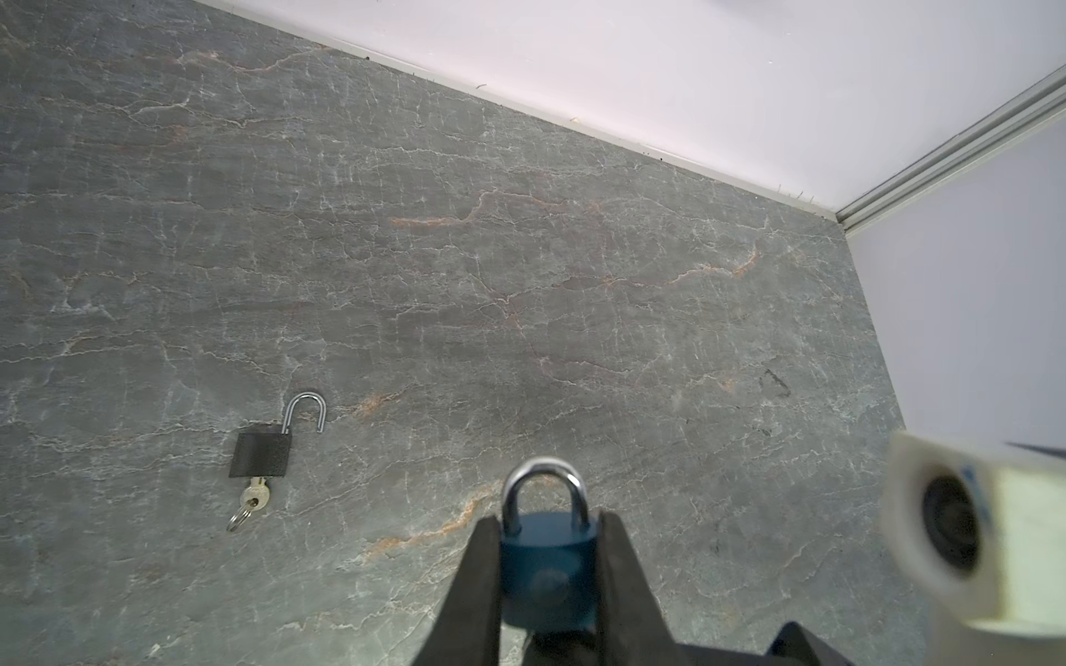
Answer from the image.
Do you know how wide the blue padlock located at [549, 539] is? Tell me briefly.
Around 2.1 centimetres across.

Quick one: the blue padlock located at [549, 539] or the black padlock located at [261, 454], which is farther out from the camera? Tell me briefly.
The black padlock, by depth.

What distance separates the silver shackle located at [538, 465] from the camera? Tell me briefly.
It's 8.9 centimetres away.

